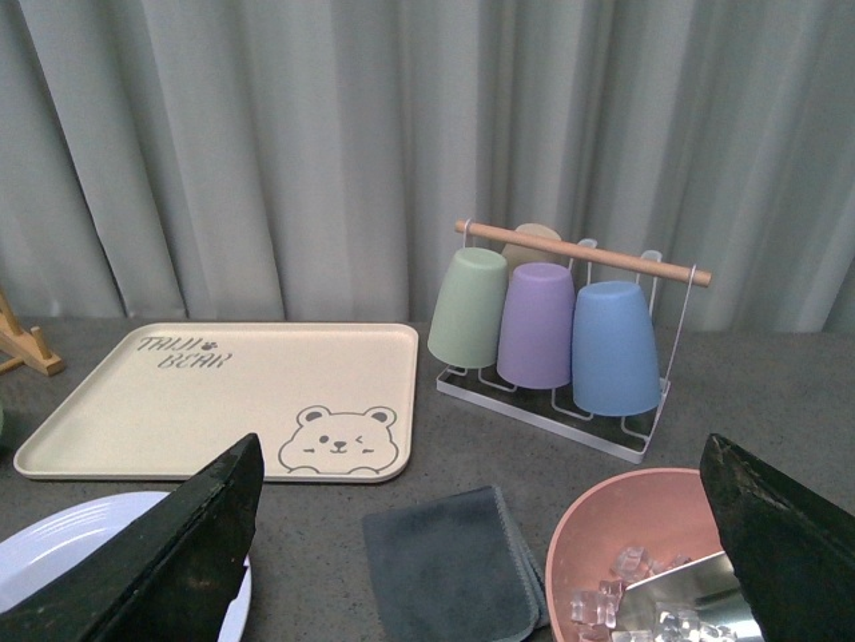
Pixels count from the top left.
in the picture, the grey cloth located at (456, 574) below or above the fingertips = below
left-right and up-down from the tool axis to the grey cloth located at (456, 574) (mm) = right 12 and down 287
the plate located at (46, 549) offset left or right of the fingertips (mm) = left 300
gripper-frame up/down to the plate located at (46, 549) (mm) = down 278
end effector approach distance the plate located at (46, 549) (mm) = 186
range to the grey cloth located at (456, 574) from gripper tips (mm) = 336
